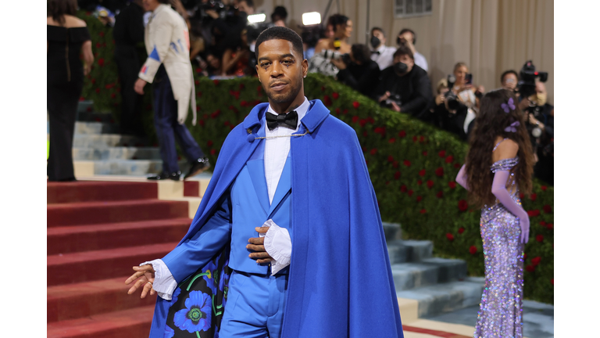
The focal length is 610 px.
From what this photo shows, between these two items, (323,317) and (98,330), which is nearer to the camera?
(323,317)

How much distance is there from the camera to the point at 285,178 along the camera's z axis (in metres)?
2.25

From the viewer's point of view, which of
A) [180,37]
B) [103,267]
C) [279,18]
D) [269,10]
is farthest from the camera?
[269,10]

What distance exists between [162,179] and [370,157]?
7.51ft

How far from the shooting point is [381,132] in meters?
6.65

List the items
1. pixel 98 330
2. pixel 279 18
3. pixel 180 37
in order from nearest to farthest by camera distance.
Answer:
pixel 98 330, pixel 180 37, pixel 279 18

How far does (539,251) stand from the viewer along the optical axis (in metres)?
5.71

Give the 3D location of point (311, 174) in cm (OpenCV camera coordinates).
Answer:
(4, 2, 221)

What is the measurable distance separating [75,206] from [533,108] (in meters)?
4.30

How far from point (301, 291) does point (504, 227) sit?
8.71ft

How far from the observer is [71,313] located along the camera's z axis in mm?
4090

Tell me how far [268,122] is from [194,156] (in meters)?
3.91

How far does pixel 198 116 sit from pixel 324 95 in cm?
195

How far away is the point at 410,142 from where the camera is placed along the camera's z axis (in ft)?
21.3

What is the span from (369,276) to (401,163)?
14.9 ft

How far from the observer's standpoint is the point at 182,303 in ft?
7.94

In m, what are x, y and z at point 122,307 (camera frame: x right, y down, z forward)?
(-1.28, 1.00, 4.38)

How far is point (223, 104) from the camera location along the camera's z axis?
7.82 meters

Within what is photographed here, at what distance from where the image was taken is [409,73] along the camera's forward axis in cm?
708

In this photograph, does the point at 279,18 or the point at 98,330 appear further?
the point at 279,18

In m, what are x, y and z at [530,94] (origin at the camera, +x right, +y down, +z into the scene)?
(2.16, -0.70, 5.70)

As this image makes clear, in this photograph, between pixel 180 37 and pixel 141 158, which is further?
pixel 141 158

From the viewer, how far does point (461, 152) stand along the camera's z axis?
241 inches
